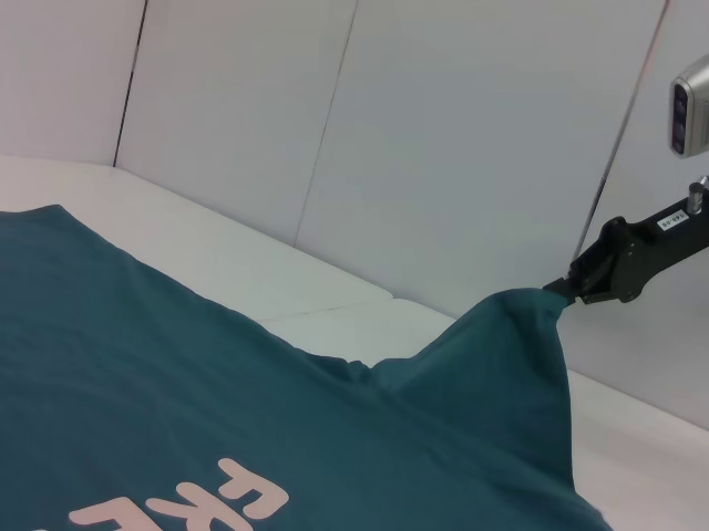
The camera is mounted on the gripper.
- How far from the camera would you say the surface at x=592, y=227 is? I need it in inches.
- approximately 30.5 inches
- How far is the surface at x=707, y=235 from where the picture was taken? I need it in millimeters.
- approximately 572 millimeters
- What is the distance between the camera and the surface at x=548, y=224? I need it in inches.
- approximately 31.4 inches
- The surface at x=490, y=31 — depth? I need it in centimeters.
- approximately 82.8 centimeters
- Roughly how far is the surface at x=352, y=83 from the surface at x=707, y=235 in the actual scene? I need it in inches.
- approximately 20.3 inches
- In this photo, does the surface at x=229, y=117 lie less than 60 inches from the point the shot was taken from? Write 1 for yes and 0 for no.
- 1
